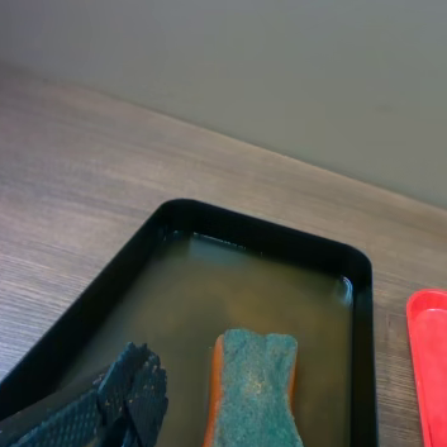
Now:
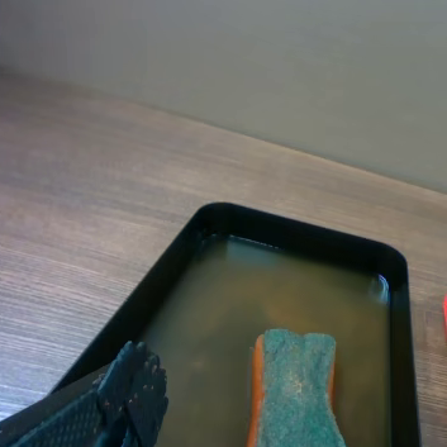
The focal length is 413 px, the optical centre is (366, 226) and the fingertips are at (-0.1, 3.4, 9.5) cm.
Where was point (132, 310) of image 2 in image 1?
[85, 308]
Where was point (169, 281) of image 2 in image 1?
[126, 278]
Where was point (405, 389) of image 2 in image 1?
[366, 390]
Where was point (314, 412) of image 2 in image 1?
[273, 413]
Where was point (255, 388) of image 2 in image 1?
[213, 388]
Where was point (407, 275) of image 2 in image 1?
[371, 278]
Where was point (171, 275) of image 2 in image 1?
[129, 272]
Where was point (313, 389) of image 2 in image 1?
[273, 390]
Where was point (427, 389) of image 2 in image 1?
[387, 390]
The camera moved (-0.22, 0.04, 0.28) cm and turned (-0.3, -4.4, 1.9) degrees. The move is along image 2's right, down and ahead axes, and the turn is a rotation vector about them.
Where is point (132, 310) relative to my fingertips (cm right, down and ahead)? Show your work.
In image 1: (85, 308)
Lens distortion: small
With the camera's turn undone = (85, 308) rotated by (0.3, 4.4, -1.9) degrees = (132, 310)
Parallax in x = 132 - 132 = 0 px, too small to triangulate
Depth by eye: about 25.7 cm
Right of the camera: about -14.7 cm
Down from the camera: about 5.3 cm
Offset = (right, down, depth) - fingertips = (-14.7, 5.3, 25.7) - (-0.1, 3.4, 9.5) = (-14.6, 1.9, 16.2) cm
Between the fingers? no
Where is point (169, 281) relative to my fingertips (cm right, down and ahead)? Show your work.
In image 1: (126, 278)
Lens distortion: small
With the camera's turn undone = (126, 278) rotated by (0.3, 4.4, -1.9) degrees = (169, 281)
Parallax in x = 169 - 169 = 0 px, too small to triangulate
Depth by eye: about 30.7 cm
Right of the camera: about -14.8 cm
Down from the camera: about 4.2 cm
Offset = (right, down, depth) - fingertips = (-14.8, 4.2, 30.7) - (-0.1, 3.4, 9.5) = (-14.7, 0.8, 21.2) cm
Between the fingers? no
